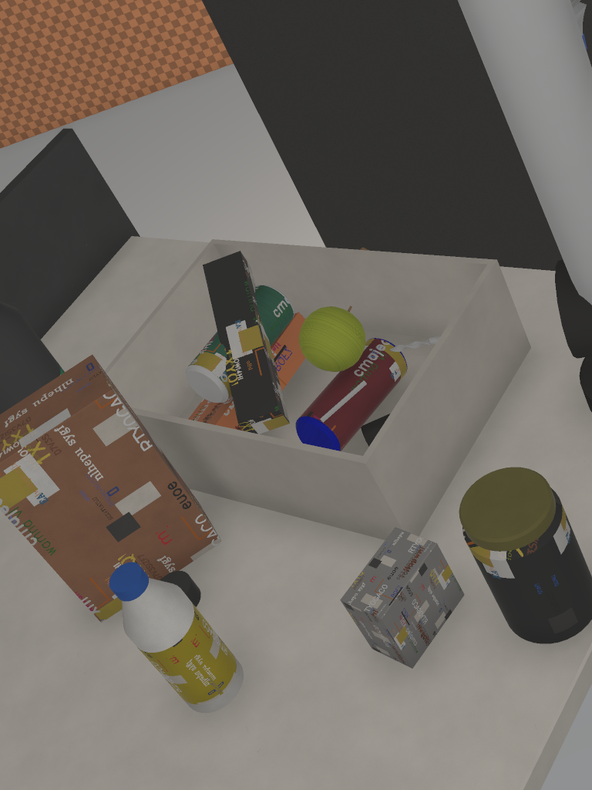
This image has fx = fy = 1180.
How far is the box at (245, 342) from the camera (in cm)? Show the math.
Real size ≈ 4.4 cm
Edges: (225, 348), (267, 337)
Size in the image = √((267 - 225)² + (348 - 337)²) = 43 px
Depth = focal length × real size / size in the image = 1180 × 4.4 / 43 = 120.7 cm
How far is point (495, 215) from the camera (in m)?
1.782
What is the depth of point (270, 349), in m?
1.230
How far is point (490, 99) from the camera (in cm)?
161.3
